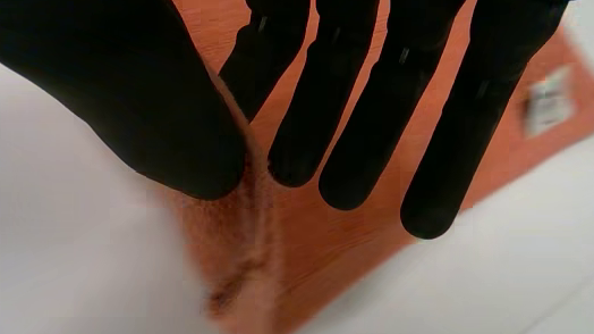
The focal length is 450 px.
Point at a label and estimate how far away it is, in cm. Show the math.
Pixel: (546, 100)
Edges: (536, 83), (557, 123)
Size in the image = √((557 − 536)² + (123 − 83)²) = 45 px
True size ≈ 3.0 cm
Depth = focal length × true size ÷ size in the image = 450 × 3.0 ÷ 45 = 30.0 cm
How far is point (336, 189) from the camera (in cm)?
13.2
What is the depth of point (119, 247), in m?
0.19
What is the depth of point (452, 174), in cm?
12.0
